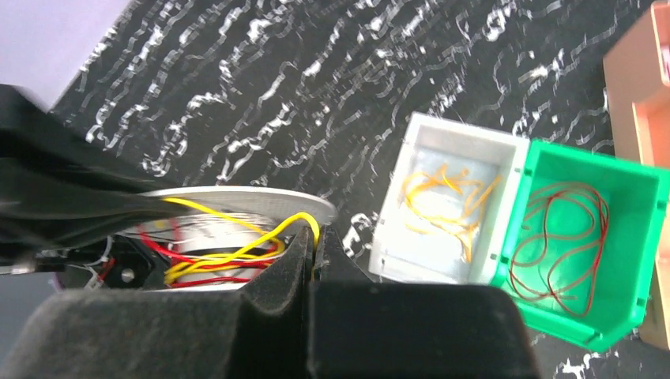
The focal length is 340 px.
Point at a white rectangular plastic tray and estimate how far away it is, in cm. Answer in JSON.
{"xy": [412, 257], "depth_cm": 41.6}
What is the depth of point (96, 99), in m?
0.585
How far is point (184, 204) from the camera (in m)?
0.228
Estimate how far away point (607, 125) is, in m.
0.397
